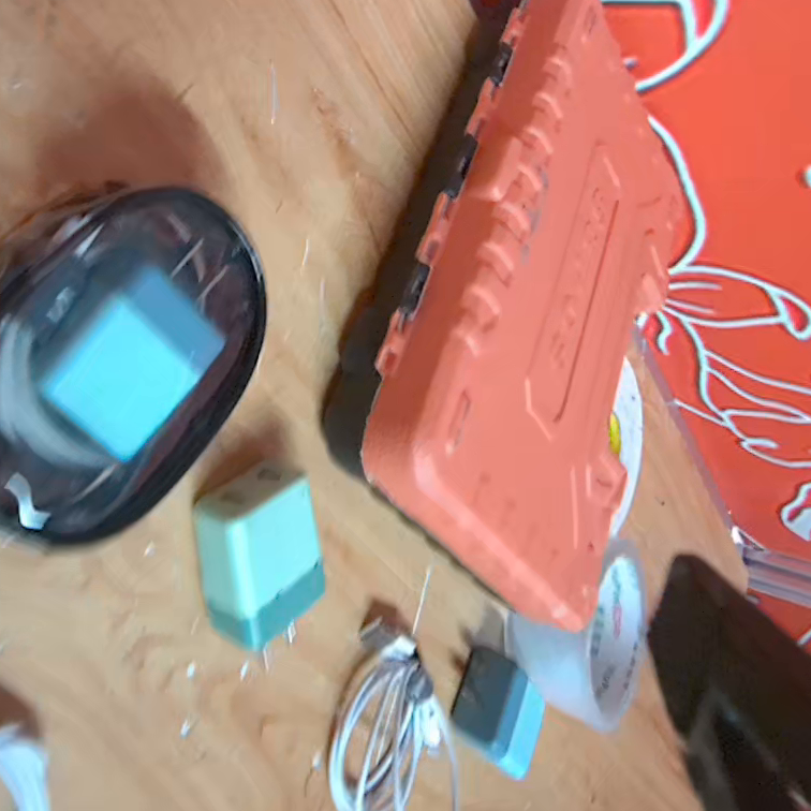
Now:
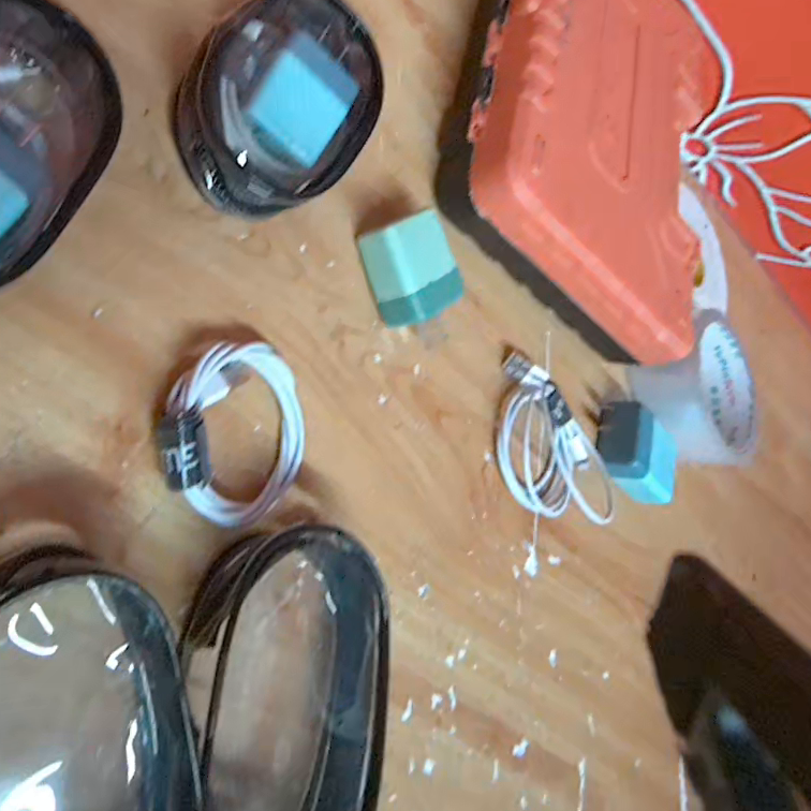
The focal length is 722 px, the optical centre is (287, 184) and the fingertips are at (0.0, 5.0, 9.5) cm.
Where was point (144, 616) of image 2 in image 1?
out of view
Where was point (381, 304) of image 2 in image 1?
[210, 605]
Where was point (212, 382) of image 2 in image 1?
out of view
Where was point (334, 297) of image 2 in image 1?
[142, 599]
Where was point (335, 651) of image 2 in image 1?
out of view
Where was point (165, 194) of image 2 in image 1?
out of view
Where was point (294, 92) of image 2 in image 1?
[121, 358]
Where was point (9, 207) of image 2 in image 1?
out of view
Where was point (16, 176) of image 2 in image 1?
out of view
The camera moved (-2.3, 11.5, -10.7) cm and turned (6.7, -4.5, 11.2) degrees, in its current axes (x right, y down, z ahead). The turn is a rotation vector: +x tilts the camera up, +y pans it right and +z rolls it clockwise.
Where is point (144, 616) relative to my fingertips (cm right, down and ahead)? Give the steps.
In image 1: out of view, so can't triangulate
Depth ≈ 22.0 cm
Right of the camera ≈ -4.4 cm
Down from the camera ≈ 12.3 cm
Offset = (right, down, depth) - fingertips = (-4.4, 12.3, 22.0) - (0.0, 5.0, 9.5) = (-4.4, 7.3, 12.5) cm
Between the fingers? no
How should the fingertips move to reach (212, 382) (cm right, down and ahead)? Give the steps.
In image 1: out of view, so can't triangulate
Depth ≈ 27.5 cm
Right of the camera ≈ -2.8 cm
Down from the camera ≈ 7.1 cm
Offset = (right, down, depth) - fingertips = (-2.8, 7.1, 27.5) - (0.0, 5.0, 9.5) = (-2.8, 2.1, 18.0) cm
Between the fingers? no
